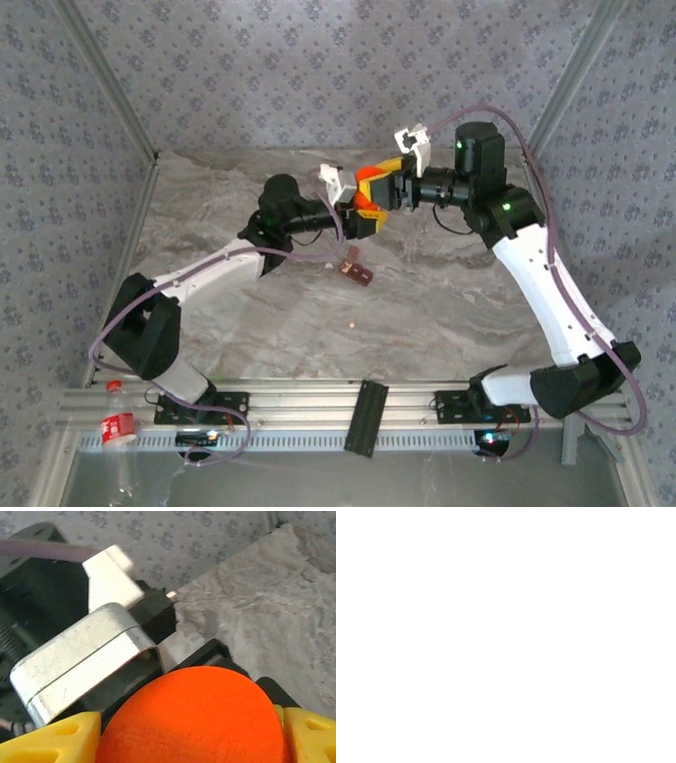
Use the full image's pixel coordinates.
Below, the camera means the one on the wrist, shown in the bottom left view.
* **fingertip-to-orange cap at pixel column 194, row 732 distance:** 1.4 centimetres
